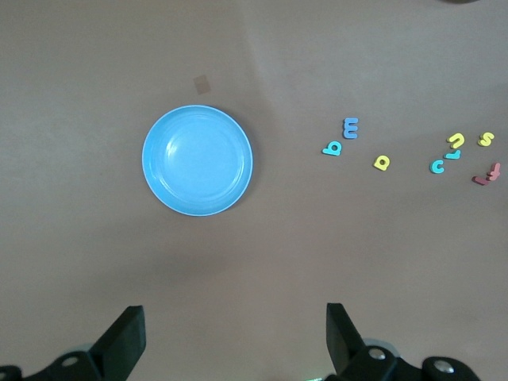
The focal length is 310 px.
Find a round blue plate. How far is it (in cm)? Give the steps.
Pixel: (198, 160)
Endpoints: (142, 160), (252, 160)
Apparent size = 252 - 142 = 110 px
Physical size ≈ 19.7 cm
Distance = focal length · physical size / apparent size = 310 · 19.7 / 110 = 55.5 cm
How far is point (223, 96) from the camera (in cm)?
55.0
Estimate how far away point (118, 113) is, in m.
0.55
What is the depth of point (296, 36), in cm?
53.1
